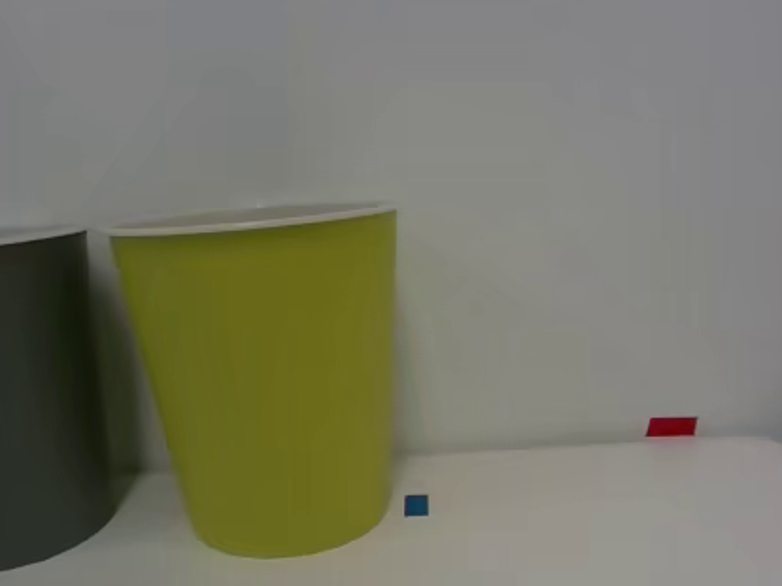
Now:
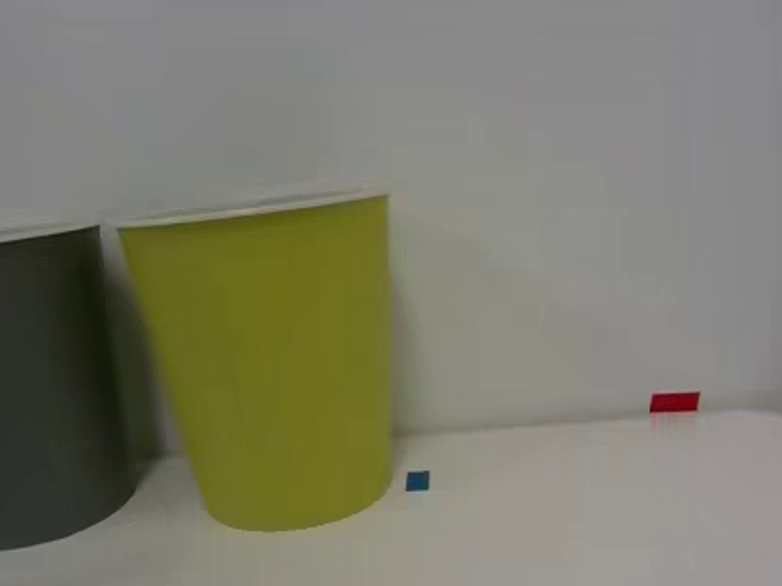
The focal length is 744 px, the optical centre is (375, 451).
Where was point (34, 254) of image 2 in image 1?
[20, 260]
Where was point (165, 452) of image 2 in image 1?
[147, 469]
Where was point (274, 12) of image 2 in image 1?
[277, 15]
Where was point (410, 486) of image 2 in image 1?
[409, 510]
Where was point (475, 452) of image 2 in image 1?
[472, 474]
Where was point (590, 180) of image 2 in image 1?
[595, 199]
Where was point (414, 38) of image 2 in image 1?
[421, 48]
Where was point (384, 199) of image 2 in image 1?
[392, 215]
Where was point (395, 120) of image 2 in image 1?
[399, 131]
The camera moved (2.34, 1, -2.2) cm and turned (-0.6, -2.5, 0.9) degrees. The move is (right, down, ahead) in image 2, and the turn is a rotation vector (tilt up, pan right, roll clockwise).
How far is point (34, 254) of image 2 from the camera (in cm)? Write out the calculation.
Same point in image 1: (20, 260)
Lens distortion: small
Without the rotation = (20, 260) rotated by (0.6, 2.5, -0.9) degrees = (55, 261)
Shift in x = 55 - 34 = 21 px
Pixels from centre = 55 - 375 = -320 px
Depth = (focal length * move right - pixels from centre * move ahead) / shift = (744 * 2.34 - (-320) * (-2.2)) / 21 = (1740.96 - 704) / 21 = 1036.96 / 21 = 49.4 cm
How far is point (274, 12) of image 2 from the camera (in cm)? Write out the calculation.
Same point in image 1: (277, 15)
Lens distortion: small
Without the rotation = (277, 15) rotated by (0.6, 2.5, -0.9) degrees = (302, 8)
Shift in x = 302 - 274 = 28 px
Pixels from centre = 302 - 375 = -73 px
Depth = (focal length * move right - pixels from centre * move ahead) / shift = (744 * 2.34 - (-73) * (-2.2)) / 28 = (1740.96 - 160.6) / 28 = 1580.36 / 28 = 56.4 cm
